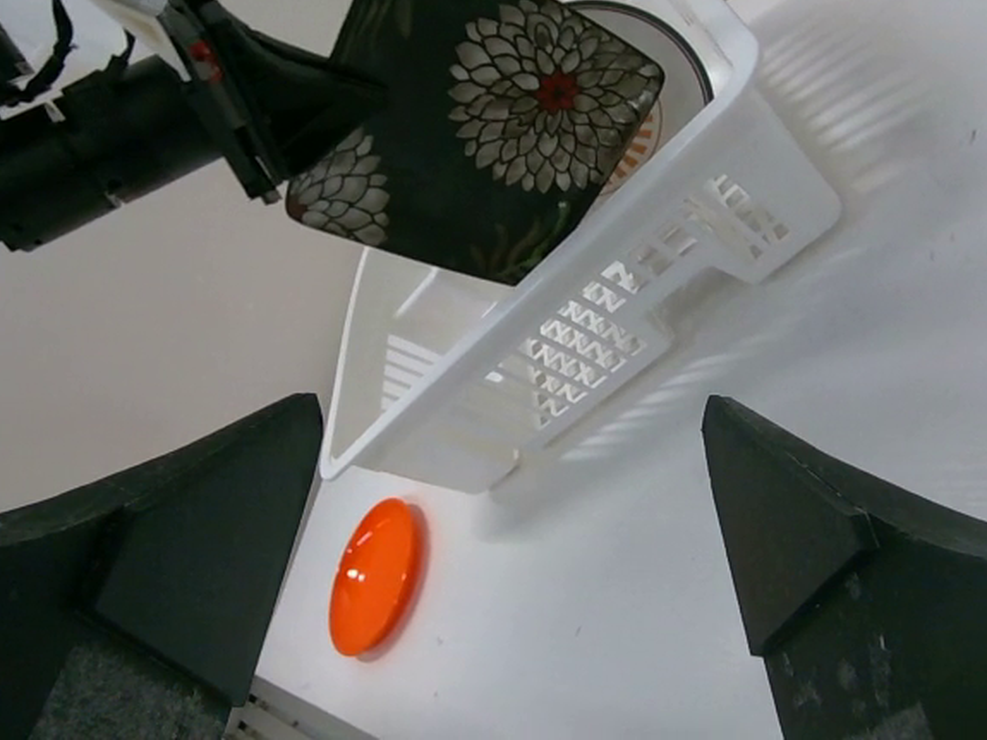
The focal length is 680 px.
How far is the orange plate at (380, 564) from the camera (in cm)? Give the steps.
True span: about 14.7 cm
Opposite edges: (350, 654), (401, 501)
Span in pixels = sqrt((401 - 350)^2 + (654 - 501)^2) = 161 px
Distance = focal length * true span / span in pixels = 680 * 14.7 / 161 = 62.1 cm
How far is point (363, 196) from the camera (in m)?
0.423
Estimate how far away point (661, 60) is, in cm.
46.1
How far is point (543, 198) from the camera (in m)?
0.458
